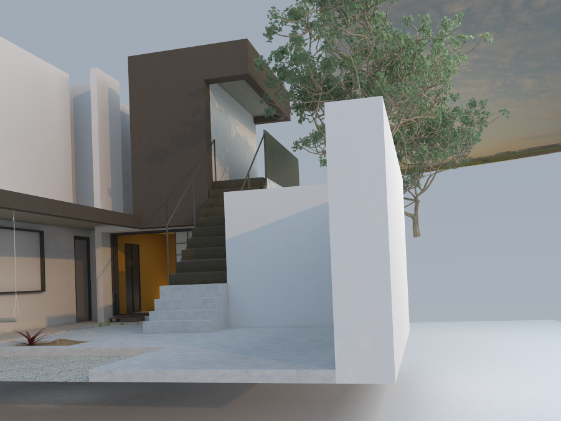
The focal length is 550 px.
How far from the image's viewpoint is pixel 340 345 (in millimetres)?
4477

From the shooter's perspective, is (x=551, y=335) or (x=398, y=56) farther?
(x=551, y=335)

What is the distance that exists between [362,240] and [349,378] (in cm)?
115

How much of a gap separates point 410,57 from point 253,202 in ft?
11.5

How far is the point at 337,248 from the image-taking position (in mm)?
4573

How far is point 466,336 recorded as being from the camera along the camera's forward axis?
41.1ft

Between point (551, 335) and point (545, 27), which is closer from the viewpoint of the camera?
point (551, 335)

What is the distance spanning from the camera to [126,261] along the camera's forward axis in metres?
13.4

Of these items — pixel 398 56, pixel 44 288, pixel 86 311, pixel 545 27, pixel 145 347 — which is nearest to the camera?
pixel 145 347

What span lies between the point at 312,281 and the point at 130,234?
5768 millimetres

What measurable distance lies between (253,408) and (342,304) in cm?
254

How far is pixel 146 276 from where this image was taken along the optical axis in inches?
563

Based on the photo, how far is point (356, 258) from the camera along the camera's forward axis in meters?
4.53

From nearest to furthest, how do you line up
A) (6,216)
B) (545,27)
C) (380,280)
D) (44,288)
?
1. (380,280)
2. (6,216)
3. (44,288)
4. (545,27)

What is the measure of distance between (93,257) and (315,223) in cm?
698

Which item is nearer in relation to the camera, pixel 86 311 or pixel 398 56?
pixel 398 56

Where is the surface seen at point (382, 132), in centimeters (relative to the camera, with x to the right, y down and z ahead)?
(84, -63, 458)

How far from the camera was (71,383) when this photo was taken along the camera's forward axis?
8.56 m

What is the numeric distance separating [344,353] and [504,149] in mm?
17963

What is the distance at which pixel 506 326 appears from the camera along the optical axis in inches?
570

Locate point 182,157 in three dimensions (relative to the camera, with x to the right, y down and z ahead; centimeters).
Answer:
(-208, -112, 1183)

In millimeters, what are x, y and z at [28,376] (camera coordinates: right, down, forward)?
(-2551, 1679, 5479)

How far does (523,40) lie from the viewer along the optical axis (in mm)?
20272
